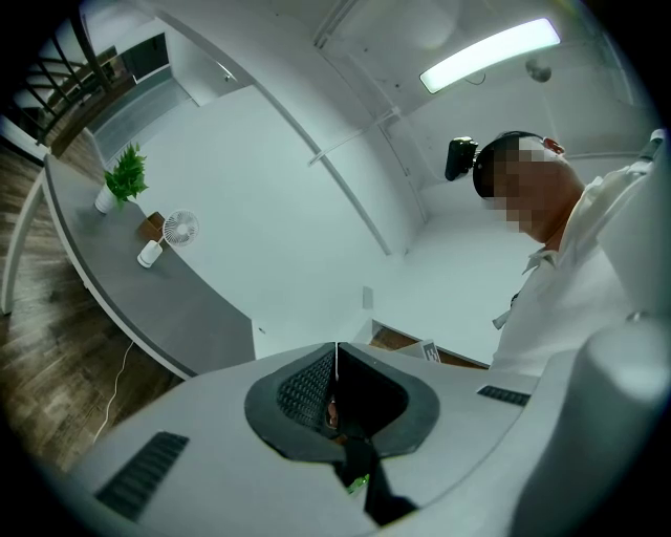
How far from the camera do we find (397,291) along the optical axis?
158.2cm

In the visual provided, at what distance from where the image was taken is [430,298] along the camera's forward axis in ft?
4.251

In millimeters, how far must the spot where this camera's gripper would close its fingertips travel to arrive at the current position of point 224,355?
650

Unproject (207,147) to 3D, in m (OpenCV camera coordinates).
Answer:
(-0.947, -0.897, 0.824)

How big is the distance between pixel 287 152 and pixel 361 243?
1.081m

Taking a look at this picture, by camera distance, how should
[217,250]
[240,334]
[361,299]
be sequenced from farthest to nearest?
[361,299] → [217,250] → [240,334]

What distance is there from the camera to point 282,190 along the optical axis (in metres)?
1.159

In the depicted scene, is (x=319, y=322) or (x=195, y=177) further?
(x=319, y=322)

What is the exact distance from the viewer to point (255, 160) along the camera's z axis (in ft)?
3.362

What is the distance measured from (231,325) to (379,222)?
1.568 m

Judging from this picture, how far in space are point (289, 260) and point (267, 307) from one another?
411 mm

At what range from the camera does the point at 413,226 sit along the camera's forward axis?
193.9 cm

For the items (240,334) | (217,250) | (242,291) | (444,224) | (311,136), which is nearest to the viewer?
(240,334)

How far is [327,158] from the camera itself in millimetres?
1270

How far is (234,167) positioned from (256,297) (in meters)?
1.000

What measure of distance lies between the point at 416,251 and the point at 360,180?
1.050 meters

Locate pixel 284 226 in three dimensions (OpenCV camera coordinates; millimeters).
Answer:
(-388, -325, 1196)

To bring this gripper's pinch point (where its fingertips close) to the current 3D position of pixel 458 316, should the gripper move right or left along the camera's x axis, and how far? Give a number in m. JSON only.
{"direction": "right", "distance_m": 0.963}

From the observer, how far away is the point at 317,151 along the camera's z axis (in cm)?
125.2

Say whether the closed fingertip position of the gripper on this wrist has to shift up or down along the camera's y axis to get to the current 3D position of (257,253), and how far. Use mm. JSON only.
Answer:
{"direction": "up", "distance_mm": 158}

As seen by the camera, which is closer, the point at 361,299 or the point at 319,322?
the point at 319,322

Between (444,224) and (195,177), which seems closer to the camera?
(195,177)

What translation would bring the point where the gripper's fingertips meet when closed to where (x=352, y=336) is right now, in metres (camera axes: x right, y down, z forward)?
(0.169, 0.606, 1.336)

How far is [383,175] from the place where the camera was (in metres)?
1.621

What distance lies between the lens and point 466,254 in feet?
4.341

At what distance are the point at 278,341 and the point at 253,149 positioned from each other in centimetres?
157.3

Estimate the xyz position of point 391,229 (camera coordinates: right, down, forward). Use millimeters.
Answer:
(652, -435, 1725)
